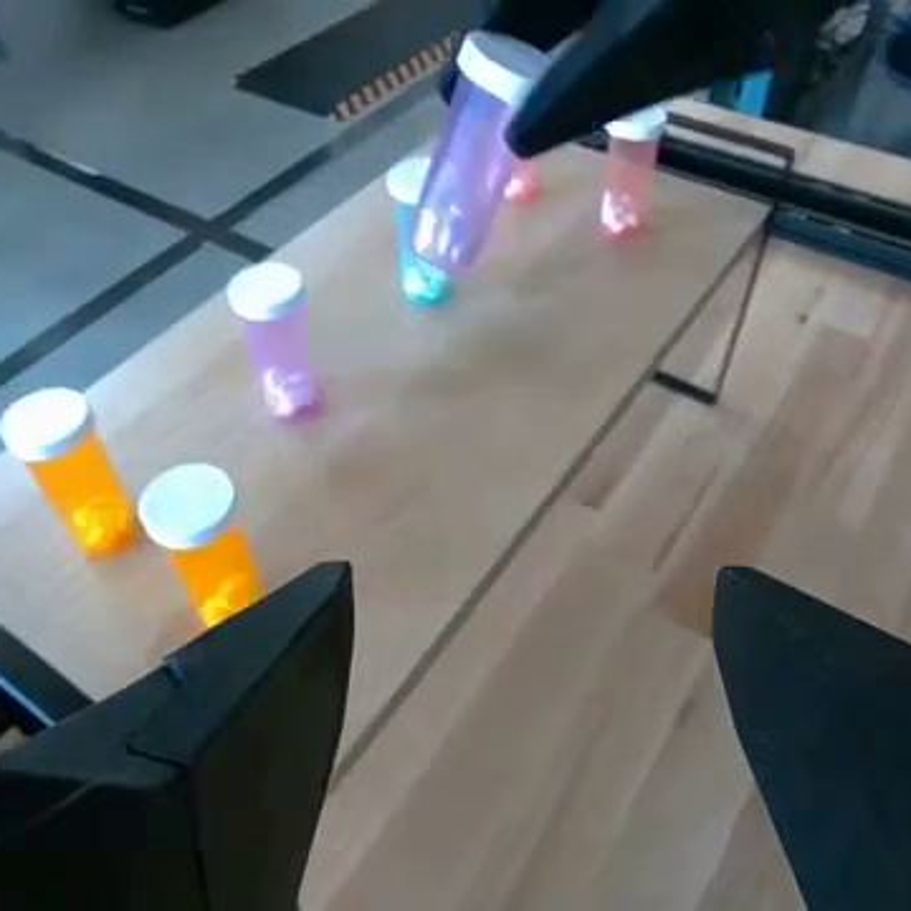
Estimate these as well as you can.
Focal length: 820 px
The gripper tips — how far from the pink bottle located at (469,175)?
That's about 15.2 cm.
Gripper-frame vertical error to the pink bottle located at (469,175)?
Shift 5.3 cm up.
